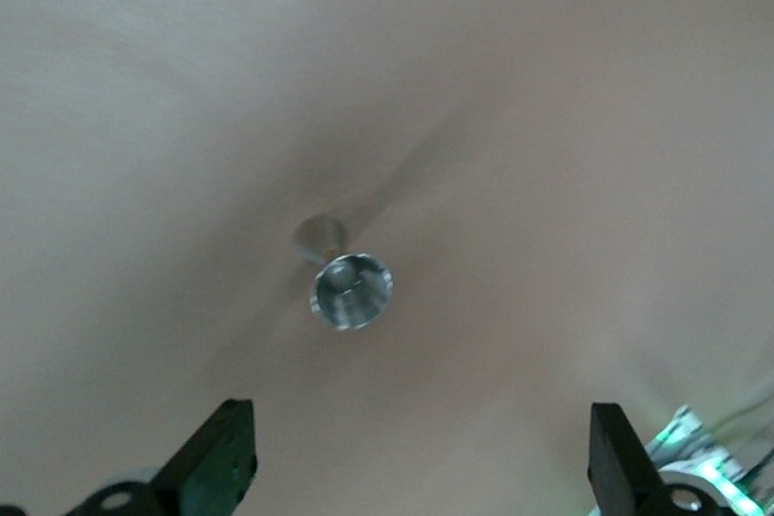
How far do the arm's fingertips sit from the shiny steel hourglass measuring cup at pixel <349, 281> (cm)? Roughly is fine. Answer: 20 cm away.
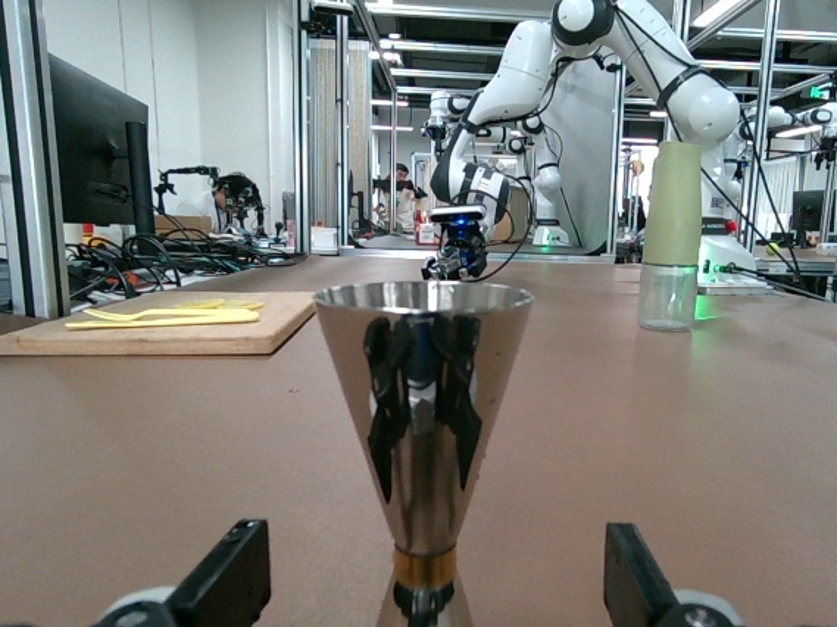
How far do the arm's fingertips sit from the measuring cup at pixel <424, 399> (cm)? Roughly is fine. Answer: 7 cm away.
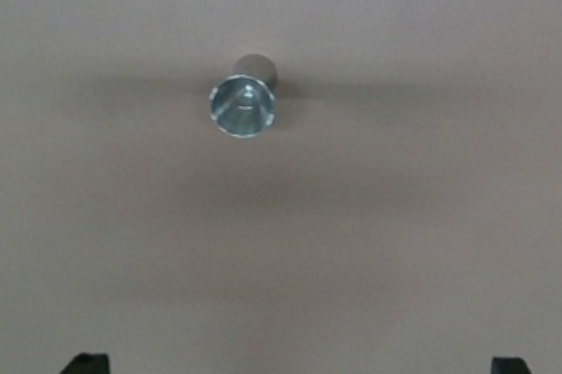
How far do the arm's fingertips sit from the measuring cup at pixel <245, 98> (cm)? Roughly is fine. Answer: 34 cm away.
